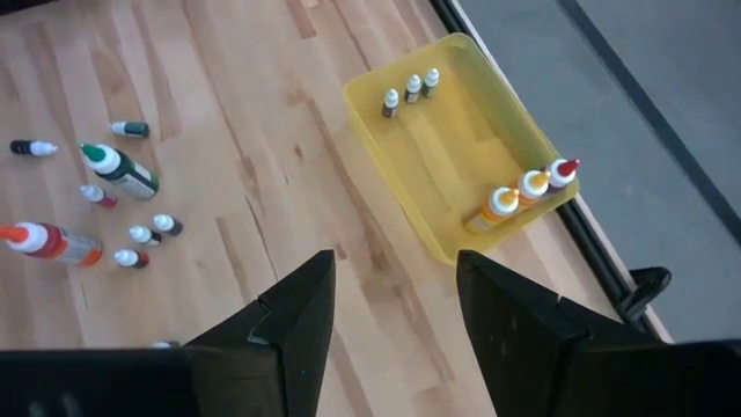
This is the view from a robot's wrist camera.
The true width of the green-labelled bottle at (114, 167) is 3 centimetres.
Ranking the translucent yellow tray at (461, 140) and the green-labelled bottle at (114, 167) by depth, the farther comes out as the translucent yellow tray.
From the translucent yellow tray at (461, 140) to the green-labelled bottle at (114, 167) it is 42 centimetres.
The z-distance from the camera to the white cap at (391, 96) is 48 centimetres.
